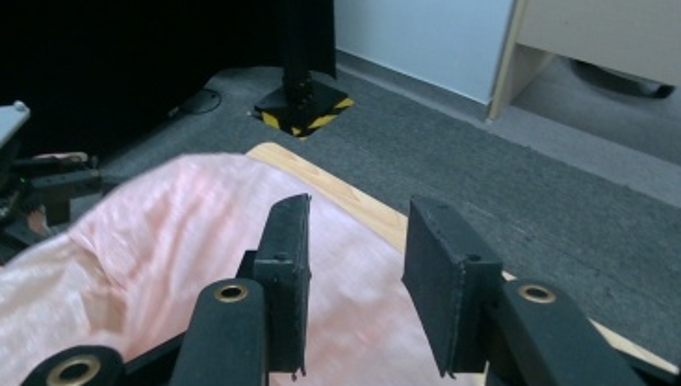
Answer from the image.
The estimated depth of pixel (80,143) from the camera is 1.44 metres.
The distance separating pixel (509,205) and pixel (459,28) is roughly 0.66 metres.
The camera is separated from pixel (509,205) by 1.33 metres.
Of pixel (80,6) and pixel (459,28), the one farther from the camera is pixel (459,28).
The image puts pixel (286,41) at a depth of 1.57 metres.
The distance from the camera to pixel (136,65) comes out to 1.49 metres.
